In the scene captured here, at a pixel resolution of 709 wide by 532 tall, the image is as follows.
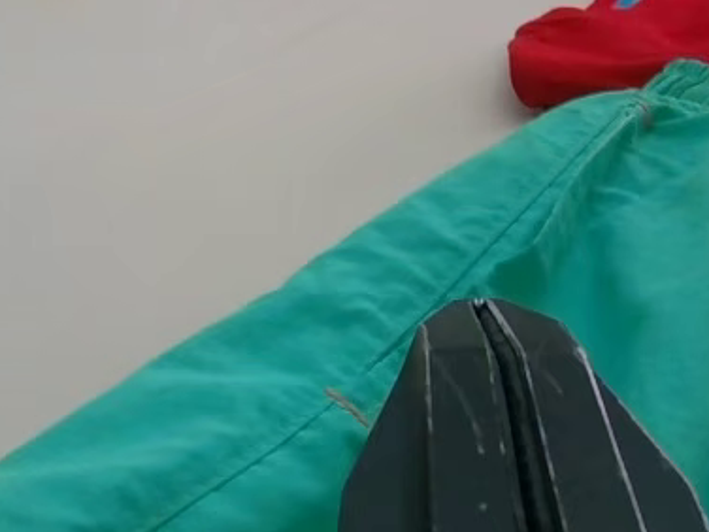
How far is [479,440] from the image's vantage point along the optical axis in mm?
65

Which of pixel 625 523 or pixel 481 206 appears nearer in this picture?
pixel 625 523

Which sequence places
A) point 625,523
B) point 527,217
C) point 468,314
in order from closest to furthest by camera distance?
point 625,523 < point 468,314 < point 527,217

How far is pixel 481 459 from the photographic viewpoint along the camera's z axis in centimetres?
6.4

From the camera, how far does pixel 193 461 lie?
0.347ft

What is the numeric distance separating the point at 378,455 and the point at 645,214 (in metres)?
0.118

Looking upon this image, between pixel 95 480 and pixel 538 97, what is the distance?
0.840 feet

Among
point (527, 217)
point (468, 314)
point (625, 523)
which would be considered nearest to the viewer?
point (625, 523)

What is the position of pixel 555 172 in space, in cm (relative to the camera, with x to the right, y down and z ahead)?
(4.4, -2.1, 16.1)

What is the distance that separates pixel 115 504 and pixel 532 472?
0.204 ft

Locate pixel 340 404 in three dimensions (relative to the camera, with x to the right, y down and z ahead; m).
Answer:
(-0.002, 0.021, 0.113)

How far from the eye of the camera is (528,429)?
0.067m

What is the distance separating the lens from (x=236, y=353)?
0.116m

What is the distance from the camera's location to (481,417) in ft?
0.221

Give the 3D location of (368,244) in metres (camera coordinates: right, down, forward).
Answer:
(0.003, -0.004, 0.137)

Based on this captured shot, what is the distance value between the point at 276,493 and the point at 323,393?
0.017 meters

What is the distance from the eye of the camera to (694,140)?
19.6cm

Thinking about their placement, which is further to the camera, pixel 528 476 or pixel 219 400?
pixel 219 400

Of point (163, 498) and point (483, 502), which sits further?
point (163, 498)

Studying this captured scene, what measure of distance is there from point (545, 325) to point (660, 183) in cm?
11.0

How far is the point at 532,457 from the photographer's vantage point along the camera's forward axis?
6.5cm

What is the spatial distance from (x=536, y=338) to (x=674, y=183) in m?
0.115

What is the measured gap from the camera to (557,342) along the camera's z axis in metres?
0.079
